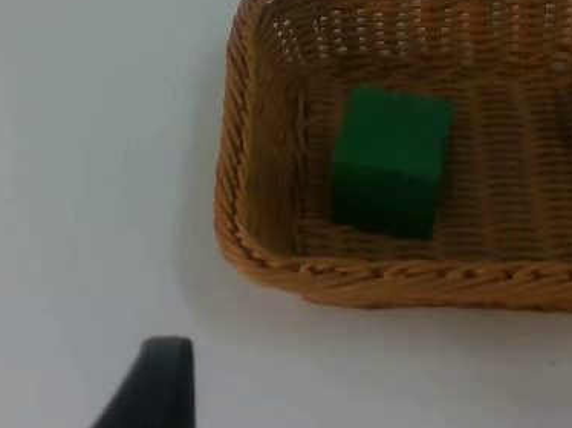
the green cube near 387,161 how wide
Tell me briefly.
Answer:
The green cube near 387,161 is approximately 48 millimetres in width.
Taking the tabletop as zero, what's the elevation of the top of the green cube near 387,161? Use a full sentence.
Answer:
Measured up from the tabletop, the highest point of the green cube near 387,161 is at 61 millimetres.
